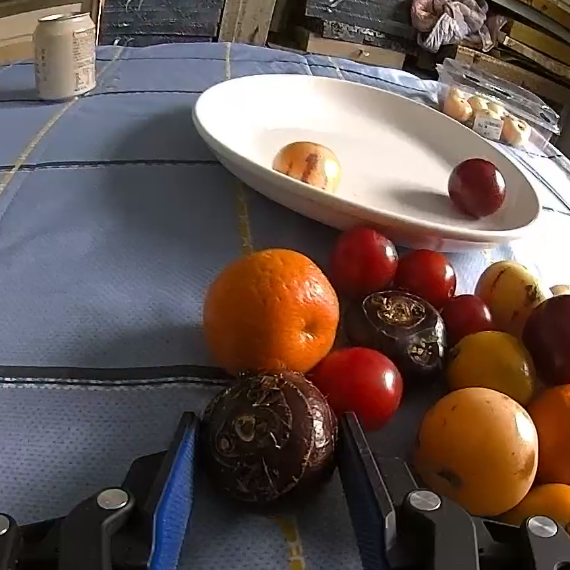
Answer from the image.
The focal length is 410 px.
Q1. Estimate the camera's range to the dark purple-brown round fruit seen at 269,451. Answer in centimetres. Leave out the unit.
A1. 10.2

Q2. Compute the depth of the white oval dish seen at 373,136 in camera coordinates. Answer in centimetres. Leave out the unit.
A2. 32.4

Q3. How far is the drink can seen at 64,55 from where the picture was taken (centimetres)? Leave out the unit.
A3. 28.7

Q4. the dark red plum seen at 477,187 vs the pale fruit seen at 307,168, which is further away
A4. dark red plum

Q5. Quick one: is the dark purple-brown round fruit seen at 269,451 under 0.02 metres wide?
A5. Nope.

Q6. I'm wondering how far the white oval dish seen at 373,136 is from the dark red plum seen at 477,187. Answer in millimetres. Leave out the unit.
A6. 131

